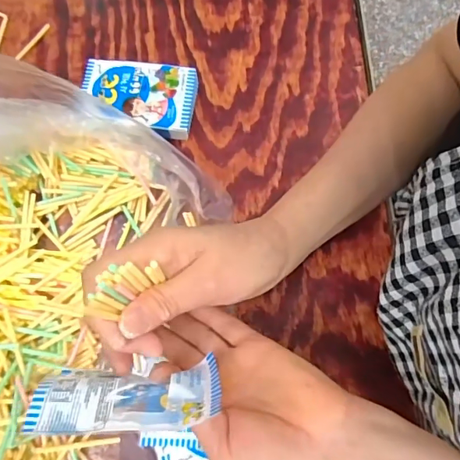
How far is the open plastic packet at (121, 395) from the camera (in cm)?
26.8
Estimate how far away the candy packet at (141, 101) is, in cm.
45.3
